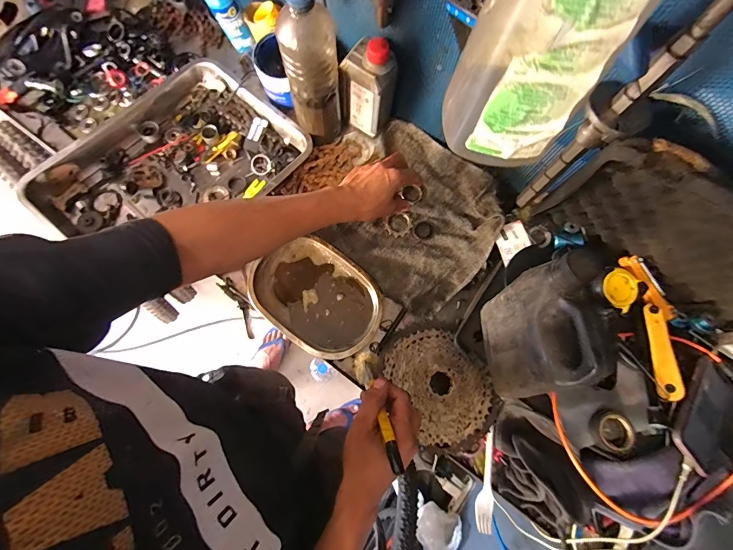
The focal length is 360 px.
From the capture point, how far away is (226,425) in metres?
0.41

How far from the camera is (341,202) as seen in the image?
19.09 inches

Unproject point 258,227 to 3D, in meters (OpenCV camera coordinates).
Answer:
(-0.124, -0.054, 0.409)

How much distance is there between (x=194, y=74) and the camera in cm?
65.0

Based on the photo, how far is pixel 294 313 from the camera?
57.9cm

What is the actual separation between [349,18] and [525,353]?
0.54 m

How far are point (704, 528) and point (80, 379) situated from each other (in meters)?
0.70

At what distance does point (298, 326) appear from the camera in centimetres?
57.3

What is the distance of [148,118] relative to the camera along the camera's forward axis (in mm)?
641

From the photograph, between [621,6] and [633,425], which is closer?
[621,6]

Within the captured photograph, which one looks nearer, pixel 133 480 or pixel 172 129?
pixel 133 480

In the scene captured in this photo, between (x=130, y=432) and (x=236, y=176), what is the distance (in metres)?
0.48

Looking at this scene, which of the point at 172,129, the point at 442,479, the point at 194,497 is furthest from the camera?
the point at 442,479

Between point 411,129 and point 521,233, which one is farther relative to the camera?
point 411,129

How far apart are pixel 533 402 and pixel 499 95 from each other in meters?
0.46

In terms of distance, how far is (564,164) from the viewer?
0.44 m

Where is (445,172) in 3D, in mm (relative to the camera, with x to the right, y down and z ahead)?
(142, -185, 643)

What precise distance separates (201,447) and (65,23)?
0.80 metres

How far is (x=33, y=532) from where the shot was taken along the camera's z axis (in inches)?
6.55

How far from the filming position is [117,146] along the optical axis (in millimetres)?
621

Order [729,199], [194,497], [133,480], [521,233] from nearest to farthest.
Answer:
1. [133,480]
2. [194,497]
3. [729,199]
4. [521,233]

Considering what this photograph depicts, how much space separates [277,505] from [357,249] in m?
0.38

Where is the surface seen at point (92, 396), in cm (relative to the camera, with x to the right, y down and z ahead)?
(-18.9, 8.4, 24.6)
